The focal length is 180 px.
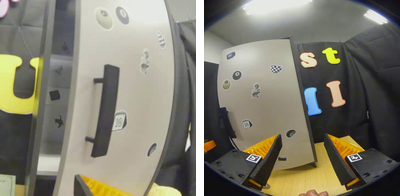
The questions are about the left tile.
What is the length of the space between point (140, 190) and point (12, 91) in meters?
0.721

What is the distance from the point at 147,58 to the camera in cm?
38.7

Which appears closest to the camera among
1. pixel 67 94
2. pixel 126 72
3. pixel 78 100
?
pixel 78 100

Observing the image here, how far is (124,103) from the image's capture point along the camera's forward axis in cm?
33.4

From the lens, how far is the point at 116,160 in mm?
340

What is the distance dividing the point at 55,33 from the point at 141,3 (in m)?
0.412

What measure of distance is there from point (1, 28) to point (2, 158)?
0.791m

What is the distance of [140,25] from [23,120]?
2.255ft

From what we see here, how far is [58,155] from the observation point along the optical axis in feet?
1.776

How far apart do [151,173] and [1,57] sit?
0.849 meters

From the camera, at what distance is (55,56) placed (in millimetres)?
672

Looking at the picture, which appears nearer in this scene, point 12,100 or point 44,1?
point 12,100

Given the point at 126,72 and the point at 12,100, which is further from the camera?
the point at 12,100

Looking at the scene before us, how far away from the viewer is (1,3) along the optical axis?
0.765 metres

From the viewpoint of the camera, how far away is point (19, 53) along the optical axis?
803 millimetres

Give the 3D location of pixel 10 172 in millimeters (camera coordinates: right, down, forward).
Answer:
(-425, 455, 762)

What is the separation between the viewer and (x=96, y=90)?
0.928ft

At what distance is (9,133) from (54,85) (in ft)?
1.207

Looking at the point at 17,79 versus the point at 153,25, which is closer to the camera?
the point at 153,25

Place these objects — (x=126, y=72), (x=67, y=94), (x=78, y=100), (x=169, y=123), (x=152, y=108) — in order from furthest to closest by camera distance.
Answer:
1. (x=67, y=94)
2. (x=169, y=123)
3. (x=152, y=108)
4. (x=126, y=72)
5. (x=78, y=100)

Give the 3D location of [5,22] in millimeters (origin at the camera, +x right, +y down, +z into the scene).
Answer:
(-469, -481, 777)

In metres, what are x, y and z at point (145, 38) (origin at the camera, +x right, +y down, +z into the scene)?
(0.122, -0.150, 0.383)

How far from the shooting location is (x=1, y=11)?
76.7 centimetres
